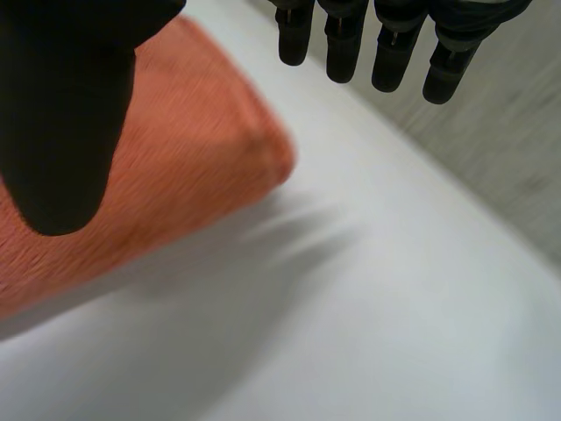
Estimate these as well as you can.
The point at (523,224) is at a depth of 540 mm.
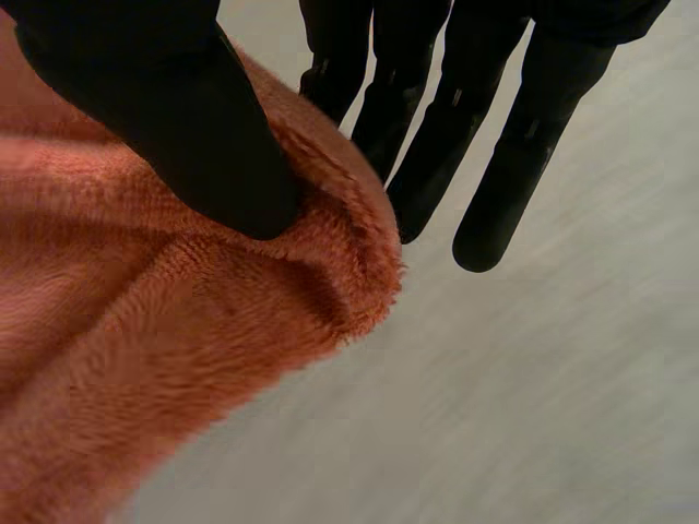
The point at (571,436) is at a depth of 496 mm.
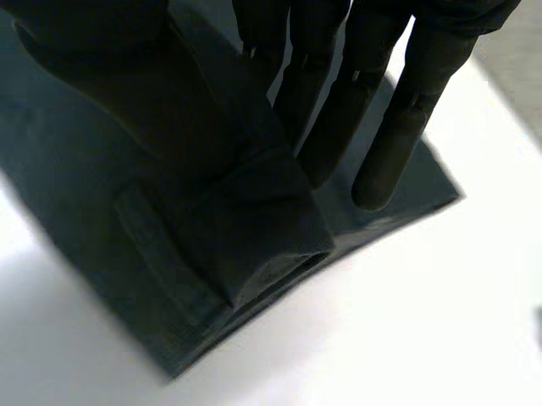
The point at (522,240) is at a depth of 374 mm.
